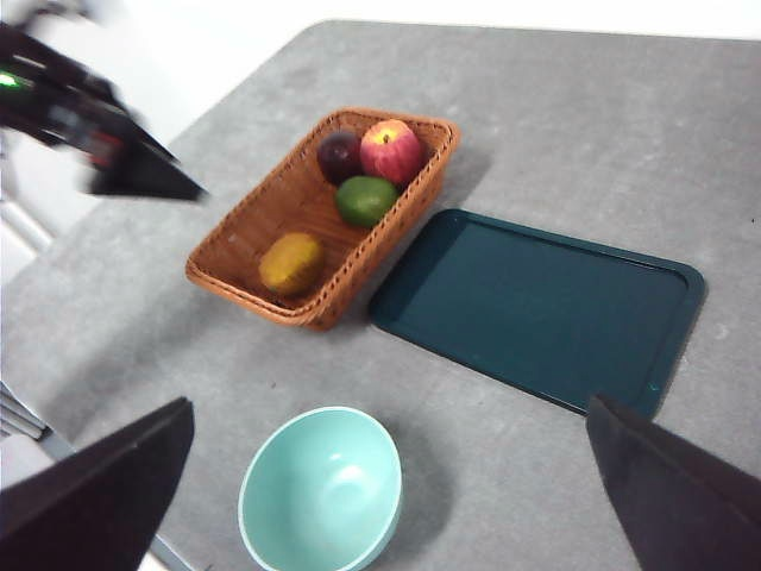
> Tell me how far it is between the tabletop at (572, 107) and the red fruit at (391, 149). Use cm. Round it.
The Euclidean distance from the tabletop at (572, 107) to the red fruit at (391, 149) measures 24 centimetres.
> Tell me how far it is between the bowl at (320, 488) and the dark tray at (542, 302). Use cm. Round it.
The Euclidean distance from the bowl at (320, 488) to the dark tray at (542, 302) measures 25 centimetres.
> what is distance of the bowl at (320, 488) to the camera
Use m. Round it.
The camera is separated from the bowl at (320, 488) by 0.43 metres.
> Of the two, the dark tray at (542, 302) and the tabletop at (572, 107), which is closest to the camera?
Between the tabletop at (572, 107) and the dark tray at (542, 302), the nearer to the camera turns out to be the dark tray.
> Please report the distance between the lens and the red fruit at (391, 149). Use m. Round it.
Relative to the camera, the red fruit at (391, 149) sits at a depth of 0.56 metres.
